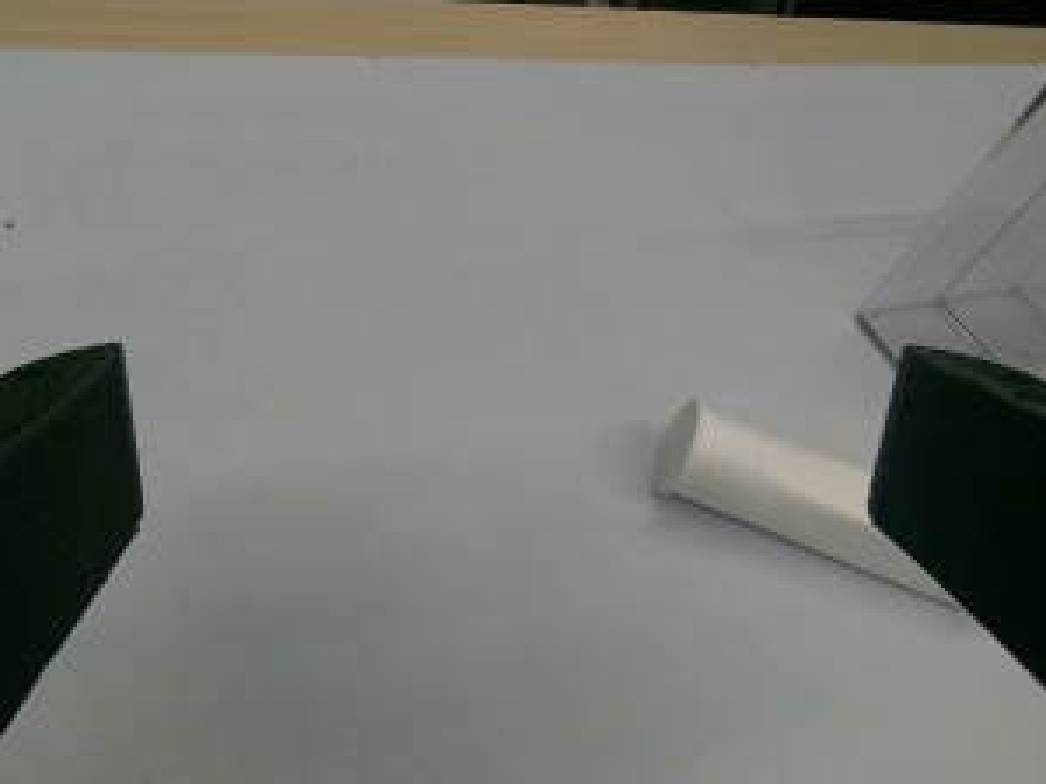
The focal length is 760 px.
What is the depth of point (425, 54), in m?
0.379
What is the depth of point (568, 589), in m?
0.187
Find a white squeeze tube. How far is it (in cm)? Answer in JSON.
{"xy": [736, 470], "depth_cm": 19.4}
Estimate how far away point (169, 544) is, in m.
0.177
